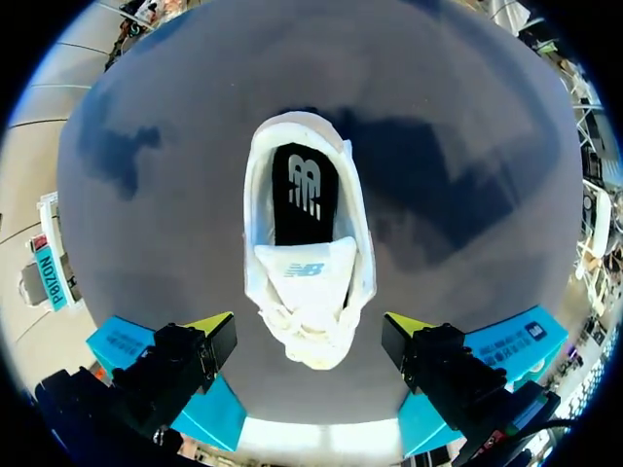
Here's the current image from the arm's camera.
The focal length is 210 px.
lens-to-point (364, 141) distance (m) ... 0.200
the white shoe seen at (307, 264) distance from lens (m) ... 0.132
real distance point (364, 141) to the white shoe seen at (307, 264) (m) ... 0.152
